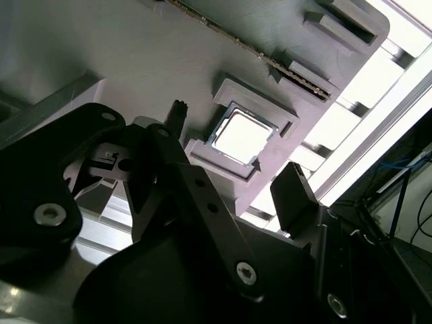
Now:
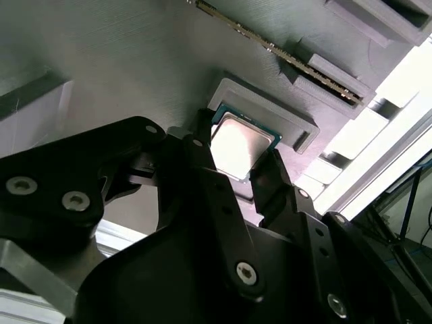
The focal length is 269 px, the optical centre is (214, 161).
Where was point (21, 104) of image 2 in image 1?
[74, 96]
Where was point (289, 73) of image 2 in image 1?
[275, 75]
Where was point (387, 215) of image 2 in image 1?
[378, 215]
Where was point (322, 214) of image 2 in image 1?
hidden
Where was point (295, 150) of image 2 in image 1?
[282, 136]
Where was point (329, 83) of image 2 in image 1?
[305, 83]
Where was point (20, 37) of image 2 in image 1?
[68, 45]
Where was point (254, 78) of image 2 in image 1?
[249, 79]
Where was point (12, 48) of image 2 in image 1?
[60, 53]
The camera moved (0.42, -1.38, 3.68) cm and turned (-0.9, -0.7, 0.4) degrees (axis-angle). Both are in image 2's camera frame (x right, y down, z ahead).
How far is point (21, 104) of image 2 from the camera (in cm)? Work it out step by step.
In image 1: (74, 96)
Lens distortion: small
Without the rotation = (74, 96) rotated by (0.9, 0.7, -0.4) degrees = (77, 93)
Parallax in x = 77 − 21 = 56 px
Pixels from centre = 77 − 214 = -137 px
Depth = (focal length × move right − pixels from centre × move ahead) / parallax = (269 × 0.42 − (-137) × 3.68) / 56 = (112.98 − (-504.16)) / 56 = 617.14 / 56 = 11.0 cm
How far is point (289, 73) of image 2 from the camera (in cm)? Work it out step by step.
In image 1: (275, 75)
Lens distortion: small
Without the rotation = (275, 75) rotated by (0.9, 0.7, -0.4) degrees = (278, 70)
Parallax in x = 278 − 289 = -11 px
Pixels from centre = 278 − 214 = 64 px
Depth = (focal length × move right − pixels from centre × move ahead) / parallax = (269 × 0.42 − 64 × 3.68) / (-11) = (112.98 − 235.52) / (-11) = -122.54 / (-11) = 11.1 cm
